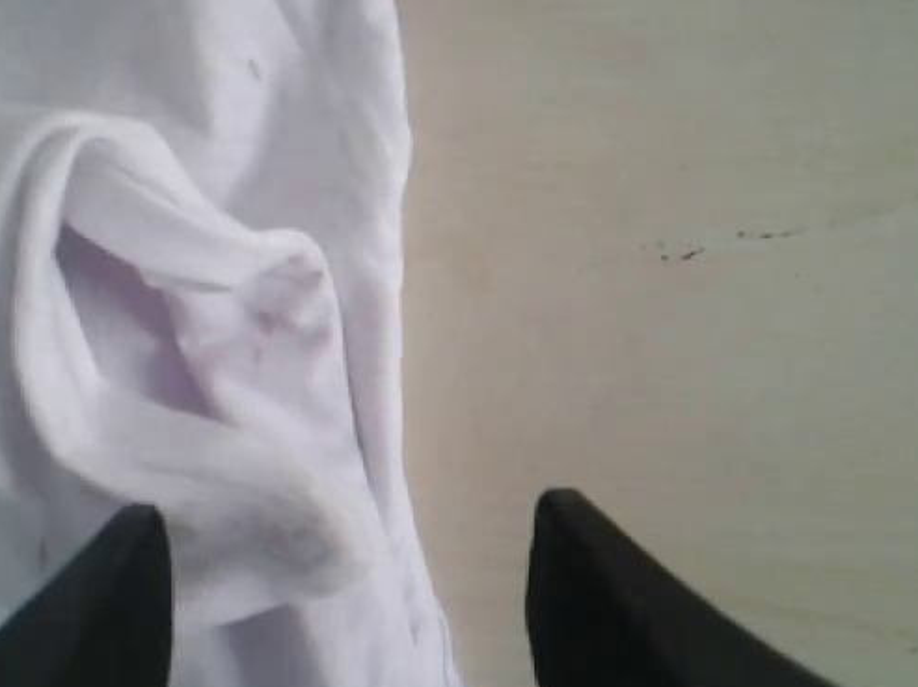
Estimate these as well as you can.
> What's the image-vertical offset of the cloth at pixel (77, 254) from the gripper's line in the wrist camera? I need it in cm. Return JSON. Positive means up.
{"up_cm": 2.5}
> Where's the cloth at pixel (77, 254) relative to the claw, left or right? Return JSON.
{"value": "left"}
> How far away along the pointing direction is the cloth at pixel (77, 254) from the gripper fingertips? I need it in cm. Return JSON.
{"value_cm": 6.5}
